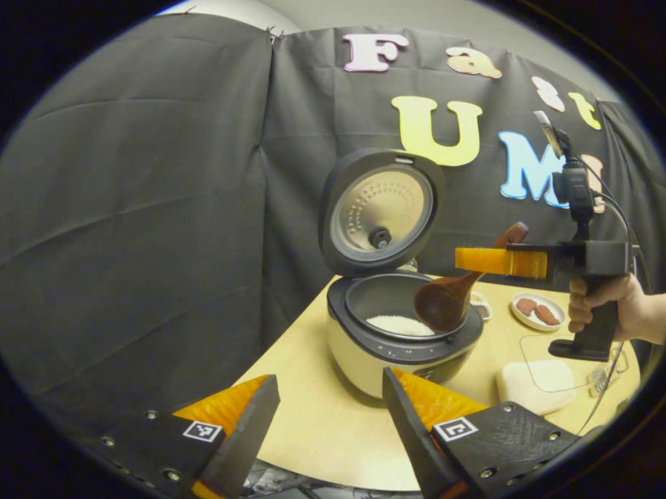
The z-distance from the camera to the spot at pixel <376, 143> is 0.813 metres.
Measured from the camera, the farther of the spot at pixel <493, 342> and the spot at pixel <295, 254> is the spot at pixel <295, 254>.
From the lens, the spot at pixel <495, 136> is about 0.669 metres away.
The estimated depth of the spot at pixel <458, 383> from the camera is 0.349 metres.
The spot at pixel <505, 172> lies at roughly 0.702 metres from the camera.
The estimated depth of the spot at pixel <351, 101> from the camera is 0.778 metres.
